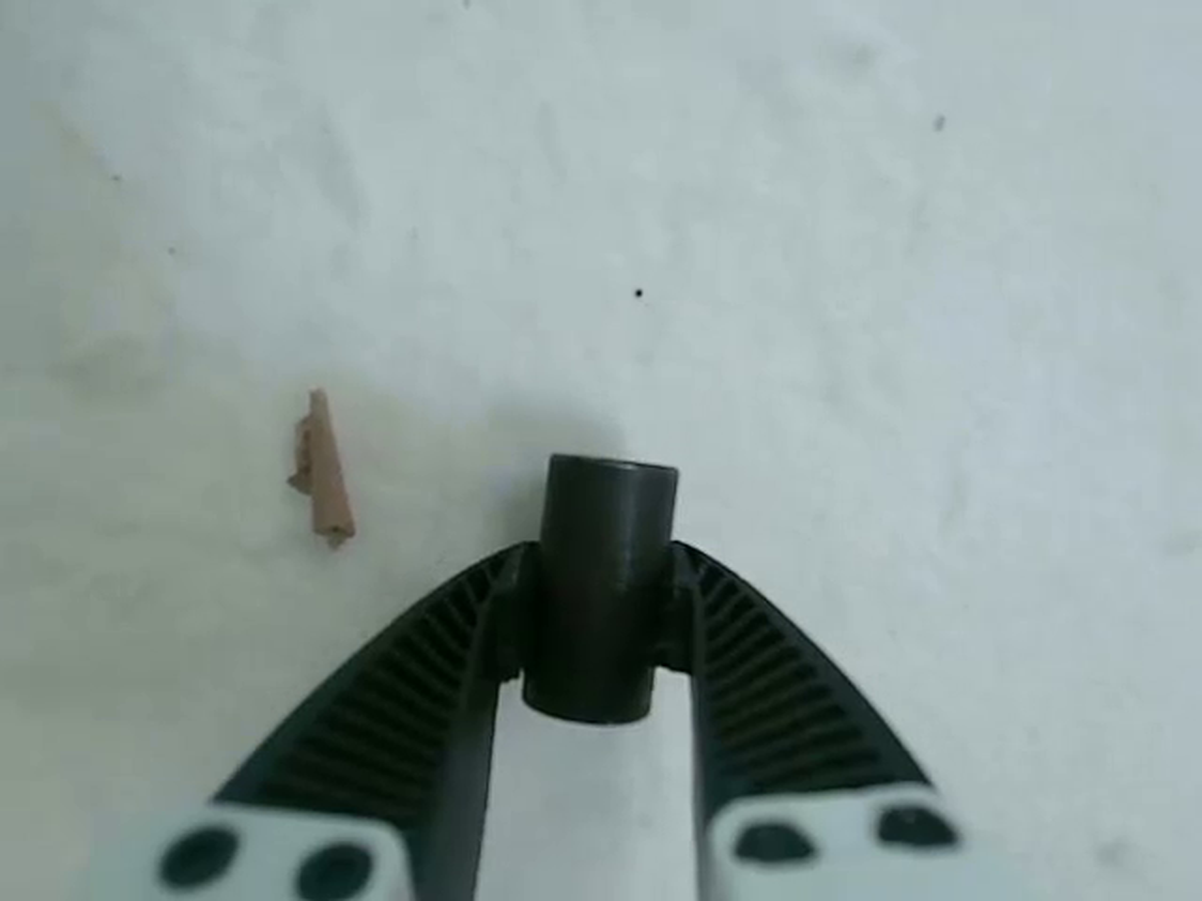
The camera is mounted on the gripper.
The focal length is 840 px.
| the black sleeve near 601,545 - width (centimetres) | 1.8 |
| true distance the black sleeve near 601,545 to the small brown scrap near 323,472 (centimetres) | 4.2 |
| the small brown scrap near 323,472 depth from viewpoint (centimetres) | 12.1 |
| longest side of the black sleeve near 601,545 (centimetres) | 3.6 |
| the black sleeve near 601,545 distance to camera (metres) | 0.114 |
